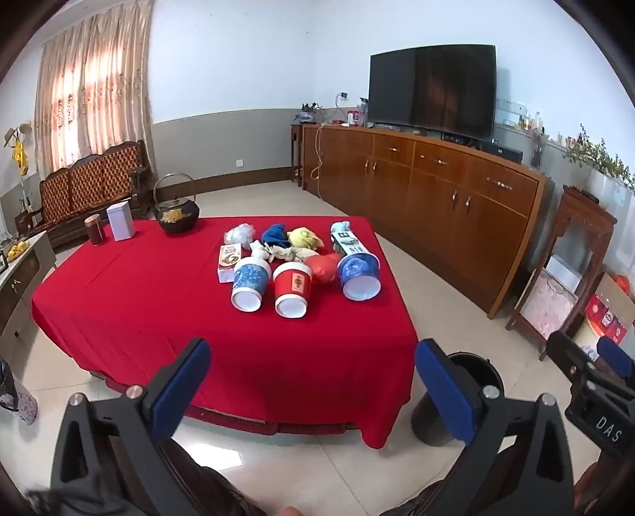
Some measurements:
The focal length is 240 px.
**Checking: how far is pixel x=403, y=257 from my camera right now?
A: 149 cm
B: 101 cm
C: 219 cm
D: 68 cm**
A

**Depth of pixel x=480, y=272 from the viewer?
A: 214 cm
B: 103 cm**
B

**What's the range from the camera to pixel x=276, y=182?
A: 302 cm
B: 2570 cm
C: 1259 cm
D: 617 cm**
A

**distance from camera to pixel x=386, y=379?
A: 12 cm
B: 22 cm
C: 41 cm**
C

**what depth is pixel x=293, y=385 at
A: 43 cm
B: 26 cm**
A

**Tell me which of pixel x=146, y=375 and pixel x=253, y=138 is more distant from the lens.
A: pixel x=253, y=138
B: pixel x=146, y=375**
A

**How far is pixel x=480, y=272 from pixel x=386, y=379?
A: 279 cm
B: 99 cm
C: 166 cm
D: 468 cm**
B

